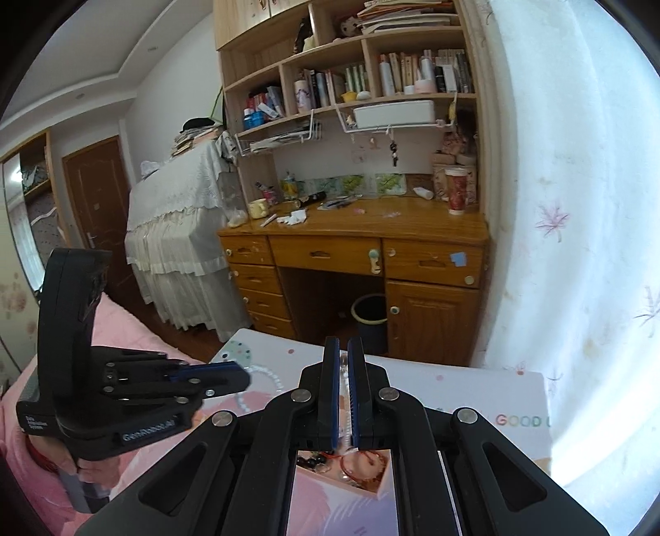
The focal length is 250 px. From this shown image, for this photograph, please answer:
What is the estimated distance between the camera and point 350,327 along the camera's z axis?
151.4 cm

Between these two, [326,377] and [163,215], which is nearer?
[326,377]

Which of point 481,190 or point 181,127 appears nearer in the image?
point 481,190

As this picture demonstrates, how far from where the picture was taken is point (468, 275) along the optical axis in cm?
78.0

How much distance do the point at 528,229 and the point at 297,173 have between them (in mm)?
1355

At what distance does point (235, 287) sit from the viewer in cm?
143.6

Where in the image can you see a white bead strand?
(271, 376)

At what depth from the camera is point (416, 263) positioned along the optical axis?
844mm

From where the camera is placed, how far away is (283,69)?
0.825 metres

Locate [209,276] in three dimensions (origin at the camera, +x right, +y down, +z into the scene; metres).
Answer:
(-0.738, -0.044, 1.290)

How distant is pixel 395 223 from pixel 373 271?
196 millimetres

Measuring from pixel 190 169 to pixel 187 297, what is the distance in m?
0.871

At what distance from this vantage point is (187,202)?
1212 millimetres

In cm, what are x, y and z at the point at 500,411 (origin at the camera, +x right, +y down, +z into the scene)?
(27.8, 22.1, 33.5)

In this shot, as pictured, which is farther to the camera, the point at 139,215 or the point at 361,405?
the point at 139,215

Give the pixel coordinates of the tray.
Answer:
(382, 487)

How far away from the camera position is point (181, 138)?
3.865ft

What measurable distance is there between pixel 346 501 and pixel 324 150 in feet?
4.825

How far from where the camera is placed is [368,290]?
4.836ft
